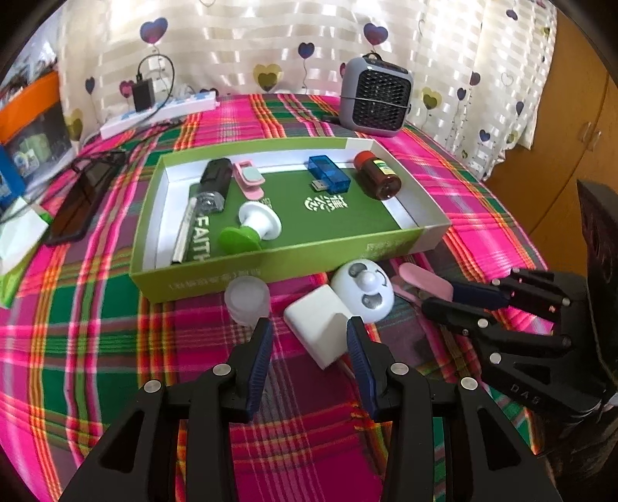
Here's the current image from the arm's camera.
From the viewpoint of this photo, pixel column 134, row 280 is 4.4 inches away.
Relative to the camera, pixel column 172, row 376 sits at a depth of 4.4 inches.
The z-distance from the camera to pixel column 243, row 295 is 5.2 inches.
The distance from the camera to pixel column 322, row 257 comes out to 5.9 inches.
Ranking pixel column 493, row 165 and pixel column 167, row 114 by depth, the farther comes out as pixel column 493, row 165.
